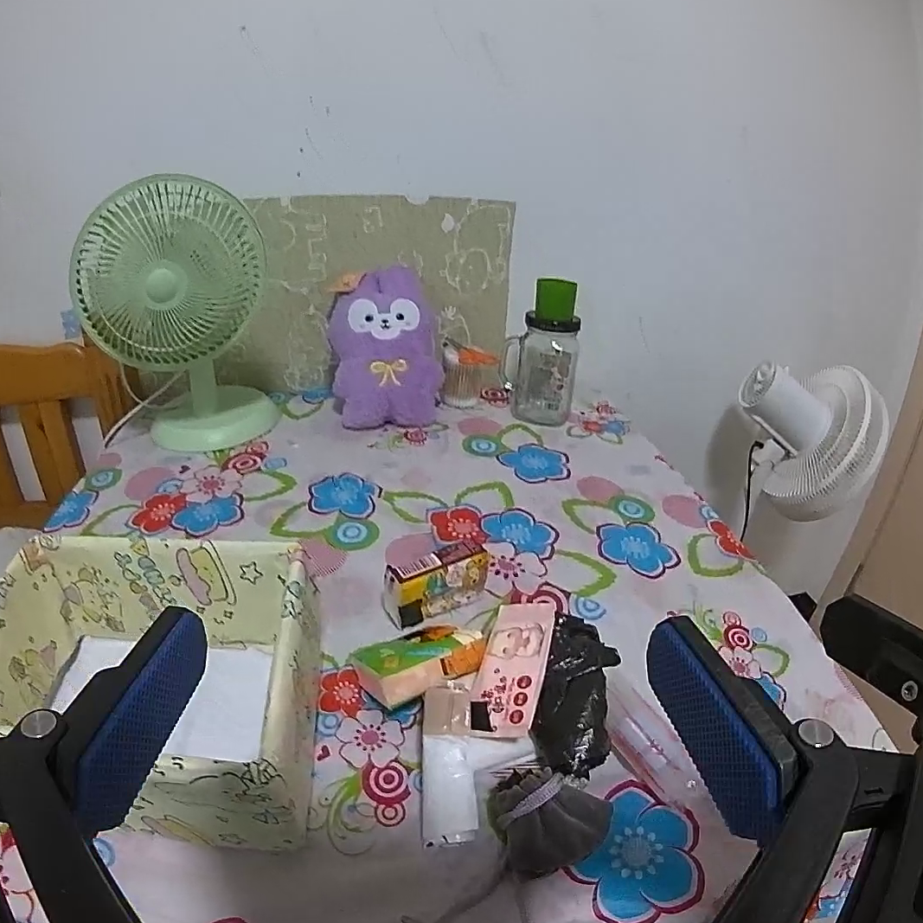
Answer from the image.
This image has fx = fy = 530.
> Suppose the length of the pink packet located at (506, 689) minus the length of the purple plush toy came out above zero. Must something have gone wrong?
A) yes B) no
A
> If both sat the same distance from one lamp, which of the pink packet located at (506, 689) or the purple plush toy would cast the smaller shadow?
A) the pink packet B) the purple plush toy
A
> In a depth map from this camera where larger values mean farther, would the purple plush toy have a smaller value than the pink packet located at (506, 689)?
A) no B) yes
A
